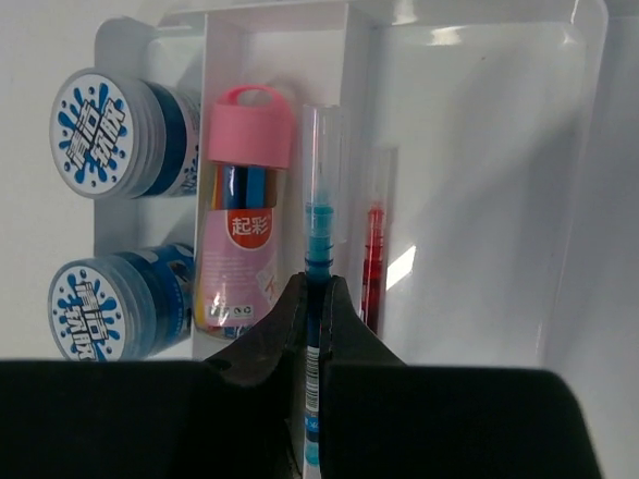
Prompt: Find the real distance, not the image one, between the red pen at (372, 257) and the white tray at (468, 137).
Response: 3.0 in

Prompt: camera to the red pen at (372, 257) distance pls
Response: 8.7 in

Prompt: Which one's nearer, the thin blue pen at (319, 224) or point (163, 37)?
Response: The thin blue pen at (319, 224)

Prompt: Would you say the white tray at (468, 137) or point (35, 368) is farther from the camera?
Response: The white tray at (468, 137)

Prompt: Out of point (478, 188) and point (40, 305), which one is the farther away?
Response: Point (40, 305)

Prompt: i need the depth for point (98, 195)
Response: 8.5 in

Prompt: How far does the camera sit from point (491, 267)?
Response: 8.0 in

